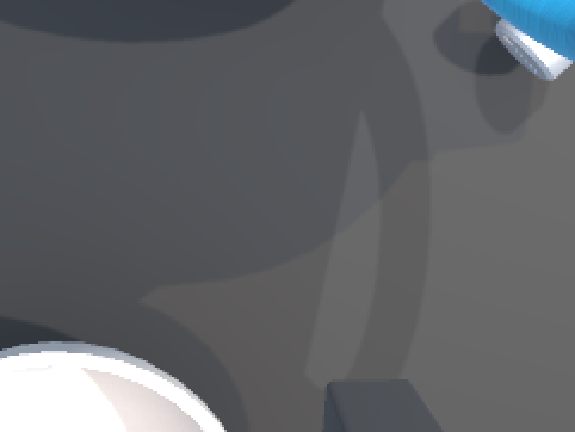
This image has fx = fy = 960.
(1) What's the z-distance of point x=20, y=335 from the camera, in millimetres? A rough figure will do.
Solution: 208mm, roughly.
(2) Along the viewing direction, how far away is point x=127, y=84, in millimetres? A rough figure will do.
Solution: Depth: 194mm.
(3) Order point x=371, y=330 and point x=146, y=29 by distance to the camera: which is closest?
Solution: point x=146, y=29
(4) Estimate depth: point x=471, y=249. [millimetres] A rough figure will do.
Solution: It's about 218mm away.
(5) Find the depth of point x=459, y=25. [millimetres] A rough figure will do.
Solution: Point x=459, y=25 sits about 202mm away.
